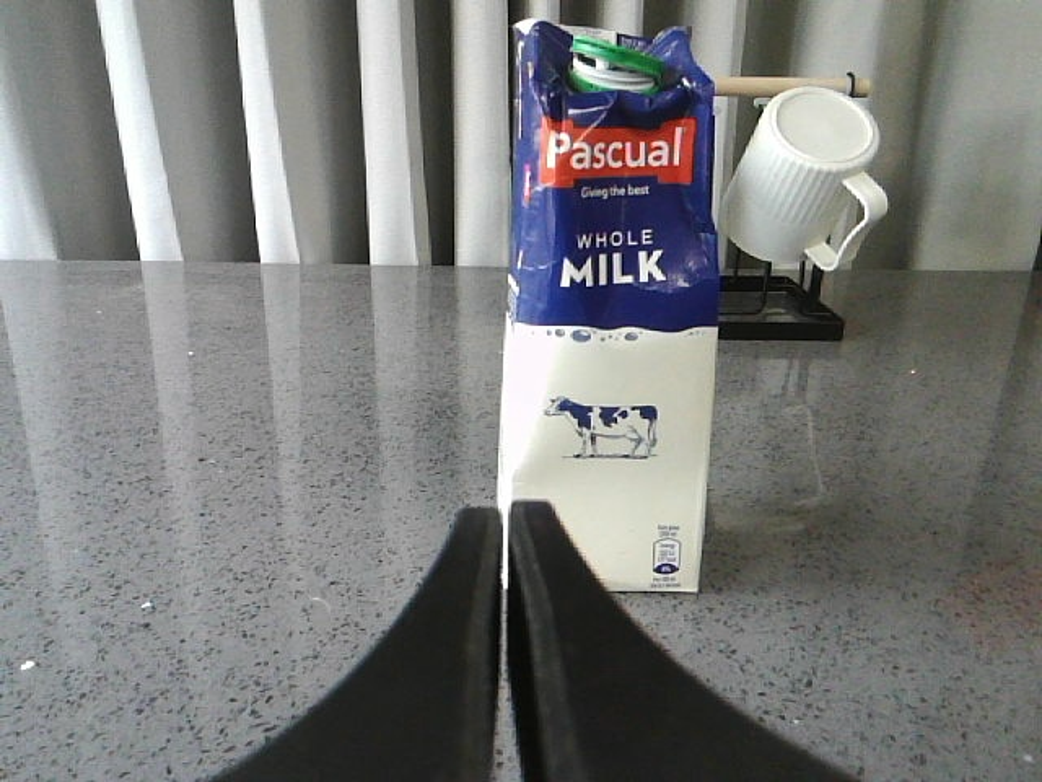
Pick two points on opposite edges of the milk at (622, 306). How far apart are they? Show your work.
Real size: about 6.9 cm
Edge pixels: (509, 302), (717, 311)
Size in pixels = sqrt((717 - 509)^2 + (311 - 302)^2) = 208 px
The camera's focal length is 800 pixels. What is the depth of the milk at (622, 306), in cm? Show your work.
Depth = focal length * real size / size in pixels = 800 * 6.9 / 208 = 26.5 cm
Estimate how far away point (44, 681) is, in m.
0.261
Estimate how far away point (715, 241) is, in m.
0.261
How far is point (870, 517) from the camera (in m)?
0.360
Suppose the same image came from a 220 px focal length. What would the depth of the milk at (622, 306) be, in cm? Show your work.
Depth = focal length * real size / size in pixels = 220 * 6.9 / 208 = 7.3 cm
